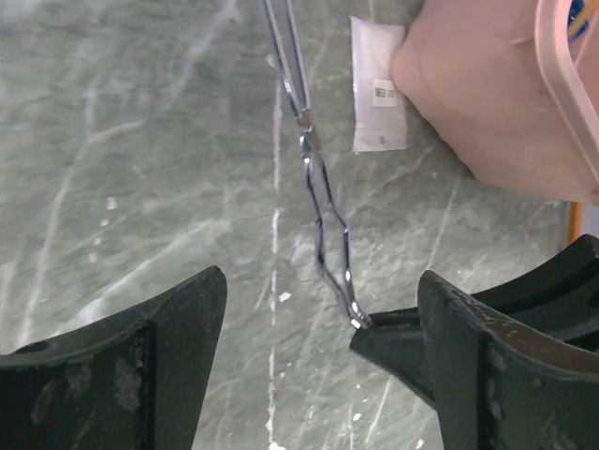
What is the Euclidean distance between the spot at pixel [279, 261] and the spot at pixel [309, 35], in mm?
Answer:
156 mm
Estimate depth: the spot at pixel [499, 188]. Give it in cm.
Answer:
41.7 cm
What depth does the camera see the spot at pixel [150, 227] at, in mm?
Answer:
240 mm
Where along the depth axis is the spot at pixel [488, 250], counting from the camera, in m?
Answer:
0.421 m
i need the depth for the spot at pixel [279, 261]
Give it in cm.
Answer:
28.8 cm
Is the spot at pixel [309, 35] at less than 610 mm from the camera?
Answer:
yes
